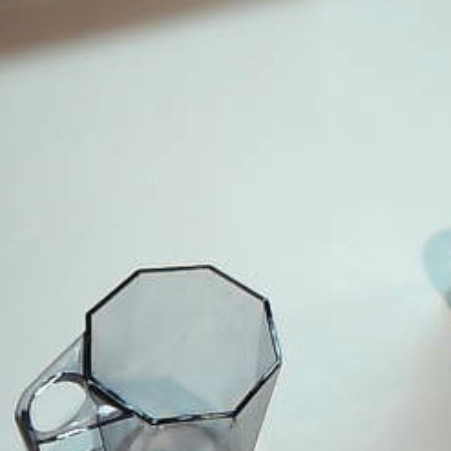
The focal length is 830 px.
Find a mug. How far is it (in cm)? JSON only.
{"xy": [174, 364], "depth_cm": 39.4}
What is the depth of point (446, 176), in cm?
59.3
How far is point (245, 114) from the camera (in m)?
0.626
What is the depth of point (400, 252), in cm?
52.9
